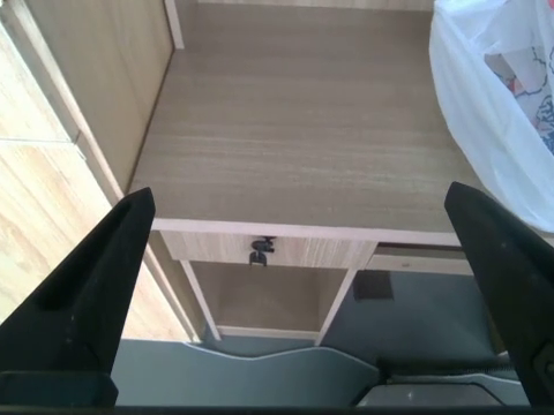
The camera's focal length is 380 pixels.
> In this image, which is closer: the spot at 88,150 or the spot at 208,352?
The closer one is the spot at 88,150.
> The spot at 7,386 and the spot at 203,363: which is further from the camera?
The spot at 203,363 is further.
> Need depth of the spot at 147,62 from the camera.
Looks like 504 millimetres.
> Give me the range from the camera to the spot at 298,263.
It's 554 millimetres away.
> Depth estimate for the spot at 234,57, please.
Depth: 602 millimetres.
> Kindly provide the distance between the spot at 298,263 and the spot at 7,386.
Best guess: 502 millimetres.
